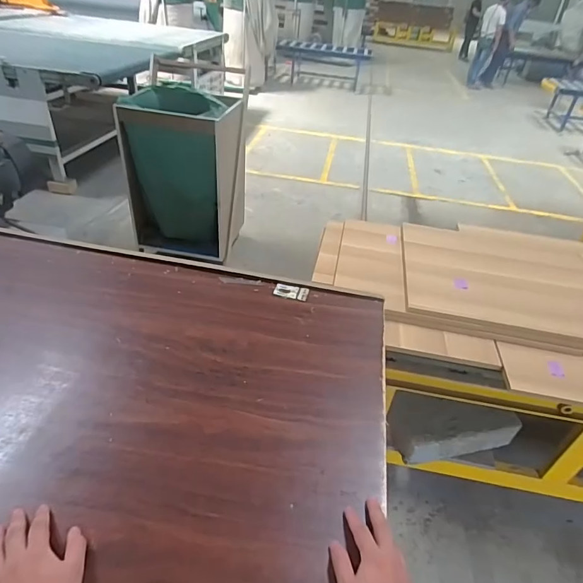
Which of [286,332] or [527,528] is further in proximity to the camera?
[527,528]

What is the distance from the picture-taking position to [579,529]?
1405mm

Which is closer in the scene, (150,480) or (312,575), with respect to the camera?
(312,575)

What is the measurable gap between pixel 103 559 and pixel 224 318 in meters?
0.462

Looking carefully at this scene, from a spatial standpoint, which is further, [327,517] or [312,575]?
[327,517]

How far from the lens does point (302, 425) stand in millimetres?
659

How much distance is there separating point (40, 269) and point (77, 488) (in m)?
0.542

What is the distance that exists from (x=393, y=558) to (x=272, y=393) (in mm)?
302

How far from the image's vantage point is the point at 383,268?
138.4 centimetres

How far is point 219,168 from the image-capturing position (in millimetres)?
2058

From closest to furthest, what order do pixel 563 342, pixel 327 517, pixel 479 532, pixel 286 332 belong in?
pixel 327 517 → pixel 286 332 → pixel 563 342 → pixel 479 532

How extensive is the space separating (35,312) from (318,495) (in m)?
0.645

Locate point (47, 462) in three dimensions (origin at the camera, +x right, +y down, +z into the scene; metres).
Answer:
(-0.353, 0.248, 0.587)

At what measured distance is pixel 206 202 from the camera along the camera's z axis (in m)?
2.176

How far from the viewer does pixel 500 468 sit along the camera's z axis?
134.6cm

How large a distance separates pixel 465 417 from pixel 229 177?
63.37 inches

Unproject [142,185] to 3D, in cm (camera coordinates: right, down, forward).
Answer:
(-81.4, -58.0, 220.8)

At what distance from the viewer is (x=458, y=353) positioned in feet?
3.760

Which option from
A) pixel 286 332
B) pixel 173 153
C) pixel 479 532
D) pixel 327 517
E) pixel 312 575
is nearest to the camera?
pixel 312 575

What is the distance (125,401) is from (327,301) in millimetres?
449

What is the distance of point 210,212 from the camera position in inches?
86.58

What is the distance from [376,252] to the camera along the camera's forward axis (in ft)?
4.784

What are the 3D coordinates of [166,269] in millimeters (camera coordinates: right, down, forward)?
(-294, -51, 956)
